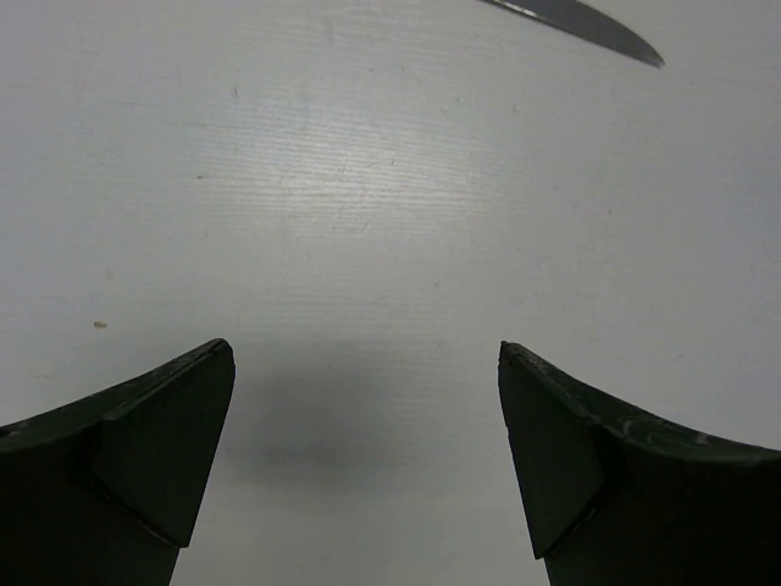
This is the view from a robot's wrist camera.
How far do the fingertips need to slide left or right to match up with the silver knife (metres)? A rough figure will do.
0.14 to the right

What's the distance to the silver knife from the camera position (metres)? A rough figure will do. Digits only.
0.29

